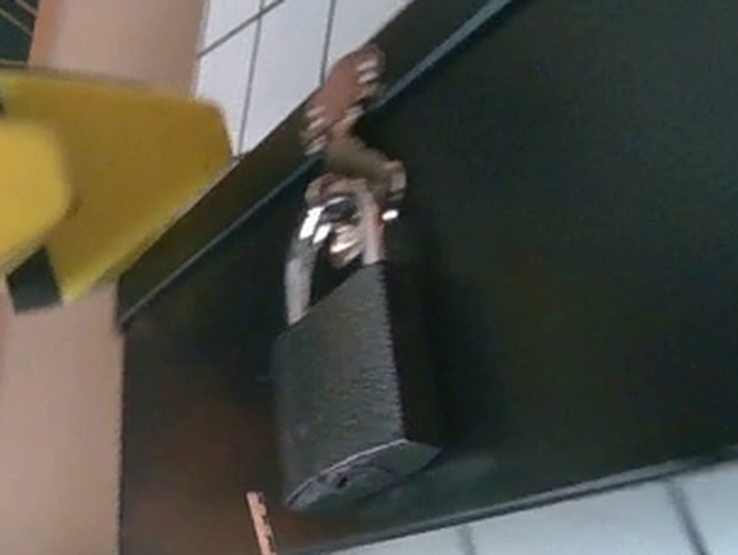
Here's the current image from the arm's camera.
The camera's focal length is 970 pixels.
Prompt: Find the depth of the padlock seen at 348,360. (in centimetres)
Response: 14.2 centimeters.

Prompt: Determine the length of the padlock seen at 348,360. (in centimetres)
Response: 5.2 centimeters end to end.

